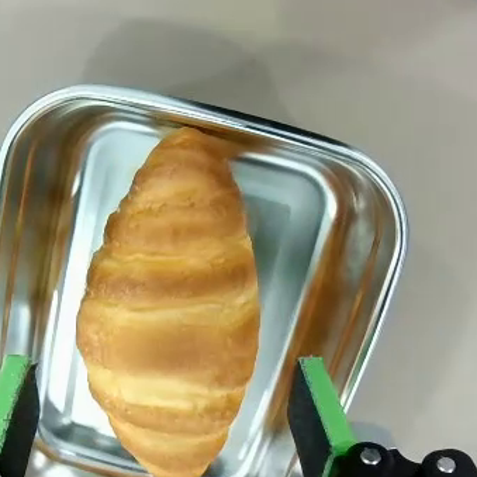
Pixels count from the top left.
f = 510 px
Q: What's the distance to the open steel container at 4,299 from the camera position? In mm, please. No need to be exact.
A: about 174 mm
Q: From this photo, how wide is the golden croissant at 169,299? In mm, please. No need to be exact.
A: about 64 mm
